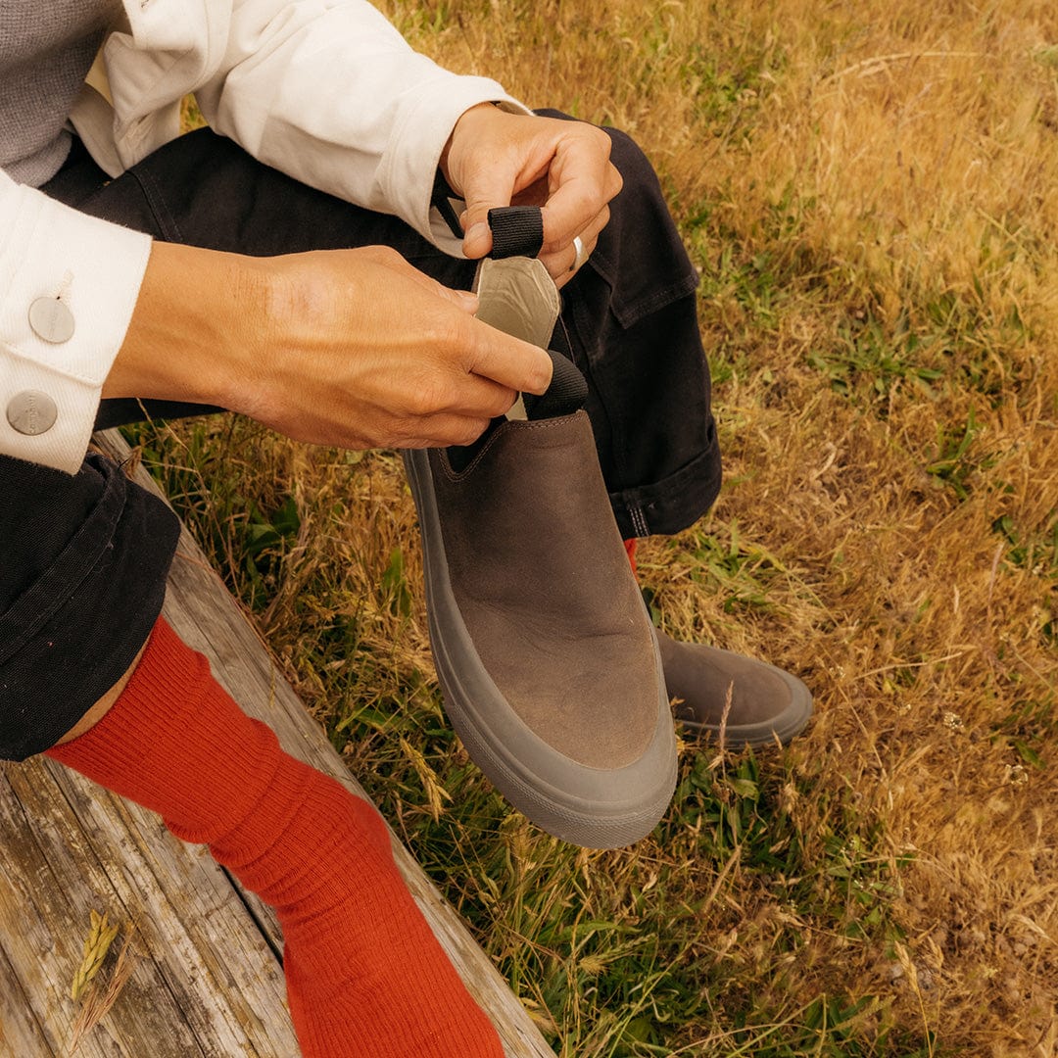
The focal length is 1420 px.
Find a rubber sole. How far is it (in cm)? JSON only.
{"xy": [514, 743], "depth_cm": 69.4}
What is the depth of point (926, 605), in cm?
98.4
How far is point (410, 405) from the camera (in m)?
0.59
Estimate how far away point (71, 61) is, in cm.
67.6
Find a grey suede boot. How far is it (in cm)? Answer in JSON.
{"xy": [542, 602], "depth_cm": 70.3}
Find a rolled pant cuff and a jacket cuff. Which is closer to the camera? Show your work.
Rolled pant cuff: pixel (670, 499), depth ≈ 77.8 cm
Jacket cuff: pixel (428, 146), depth ≈ 67.6 cm
Depths: 67.6 < 77.8
Closer: jacket cuff
